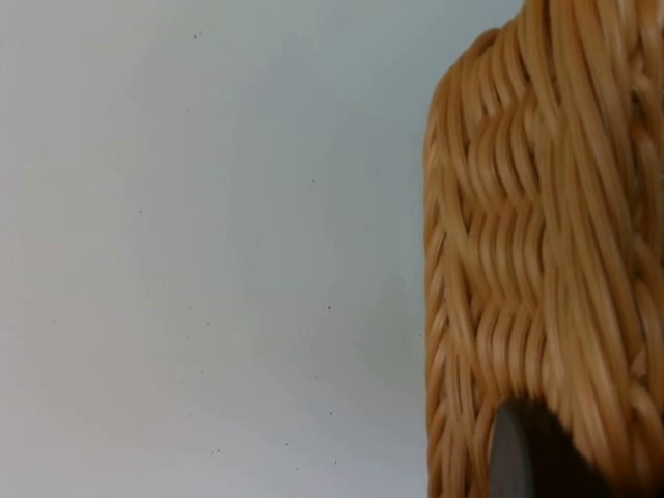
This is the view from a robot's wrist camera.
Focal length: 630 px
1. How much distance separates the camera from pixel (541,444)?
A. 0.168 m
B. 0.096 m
B
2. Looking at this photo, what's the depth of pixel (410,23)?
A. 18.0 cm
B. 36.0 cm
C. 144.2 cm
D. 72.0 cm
B
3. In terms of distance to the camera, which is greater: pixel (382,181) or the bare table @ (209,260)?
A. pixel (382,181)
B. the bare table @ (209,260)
A
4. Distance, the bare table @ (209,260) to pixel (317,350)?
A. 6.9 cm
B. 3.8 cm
A
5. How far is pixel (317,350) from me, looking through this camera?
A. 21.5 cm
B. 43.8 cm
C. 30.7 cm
C
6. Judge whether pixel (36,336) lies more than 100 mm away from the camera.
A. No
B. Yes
B
